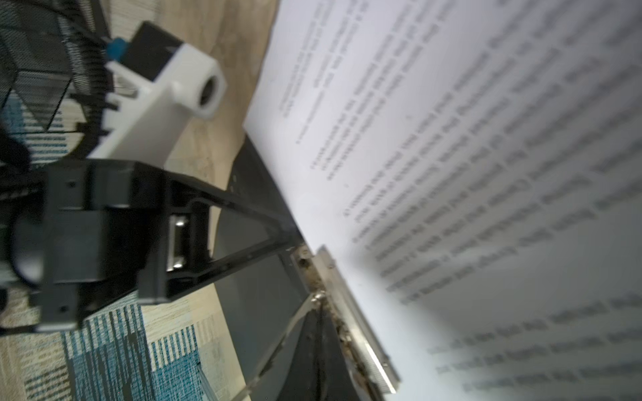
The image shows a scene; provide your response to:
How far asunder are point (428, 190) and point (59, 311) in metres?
0.15

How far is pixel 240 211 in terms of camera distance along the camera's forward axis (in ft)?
0.47

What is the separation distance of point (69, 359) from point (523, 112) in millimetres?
854

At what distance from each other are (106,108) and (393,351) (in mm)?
207

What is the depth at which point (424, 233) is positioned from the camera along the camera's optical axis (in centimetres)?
8.9

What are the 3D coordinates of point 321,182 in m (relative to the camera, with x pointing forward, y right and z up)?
(0.128, 0.003, 0.008)

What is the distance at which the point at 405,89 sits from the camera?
8.4cm

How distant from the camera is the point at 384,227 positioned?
10.2cm

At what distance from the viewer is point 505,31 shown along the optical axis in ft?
0.20

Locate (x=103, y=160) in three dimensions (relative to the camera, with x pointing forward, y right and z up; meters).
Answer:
(0.098, -0.093, 0.015)

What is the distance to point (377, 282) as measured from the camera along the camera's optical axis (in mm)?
111

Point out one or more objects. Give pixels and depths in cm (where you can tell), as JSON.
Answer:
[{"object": "clip bar", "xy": [354, 322], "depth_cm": 12.3}, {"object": "thin clip lever", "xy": [288, 333]}]

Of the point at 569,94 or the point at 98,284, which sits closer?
the point at 569,94

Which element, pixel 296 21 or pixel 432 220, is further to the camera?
pixel 296 21

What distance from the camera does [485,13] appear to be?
65 mm

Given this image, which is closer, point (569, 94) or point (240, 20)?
point (569, 94)

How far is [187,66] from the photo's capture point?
133mm
